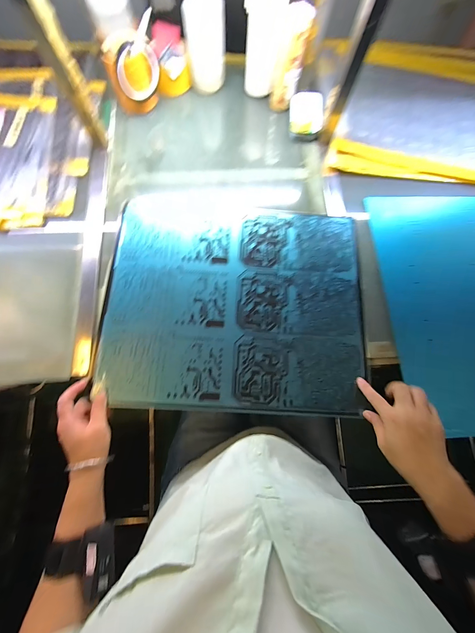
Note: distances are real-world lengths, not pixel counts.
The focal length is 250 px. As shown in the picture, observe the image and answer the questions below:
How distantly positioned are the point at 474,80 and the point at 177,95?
720 millimetres

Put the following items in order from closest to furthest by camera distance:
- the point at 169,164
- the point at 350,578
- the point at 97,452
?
the point at 350,578 → the point at 97,452 → the point at 169,164

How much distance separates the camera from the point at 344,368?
17.92 inches

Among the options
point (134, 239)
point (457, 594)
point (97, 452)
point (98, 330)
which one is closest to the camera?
point (457, 594)

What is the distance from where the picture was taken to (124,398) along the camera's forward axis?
0.428 m

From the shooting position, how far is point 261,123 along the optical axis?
62.9cm

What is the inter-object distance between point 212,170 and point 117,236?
249 mm

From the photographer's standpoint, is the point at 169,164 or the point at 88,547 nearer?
the point at 88,547

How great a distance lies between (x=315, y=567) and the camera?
0.684ft

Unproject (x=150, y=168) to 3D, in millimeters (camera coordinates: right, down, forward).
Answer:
(-192, -325, 555)

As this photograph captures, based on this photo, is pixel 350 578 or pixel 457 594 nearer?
pixel 350 578

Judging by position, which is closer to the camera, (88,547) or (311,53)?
(88,547)

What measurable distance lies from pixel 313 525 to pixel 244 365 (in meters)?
0.246

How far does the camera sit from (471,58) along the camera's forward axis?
635 mm

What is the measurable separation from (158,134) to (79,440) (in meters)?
0.683

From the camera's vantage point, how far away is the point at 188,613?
0.578ft

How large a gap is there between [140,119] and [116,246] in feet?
1.092

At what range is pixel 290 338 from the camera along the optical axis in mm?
467

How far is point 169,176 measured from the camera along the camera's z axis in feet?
1.796

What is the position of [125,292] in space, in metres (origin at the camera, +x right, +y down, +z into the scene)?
(-0.210, -0.046, 0.475)

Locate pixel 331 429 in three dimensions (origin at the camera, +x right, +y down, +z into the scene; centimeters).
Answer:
(18.6, 22.2, 49.7)

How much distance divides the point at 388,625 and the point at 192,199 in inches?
24.30

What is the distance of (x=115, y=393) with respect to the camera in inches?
16.88
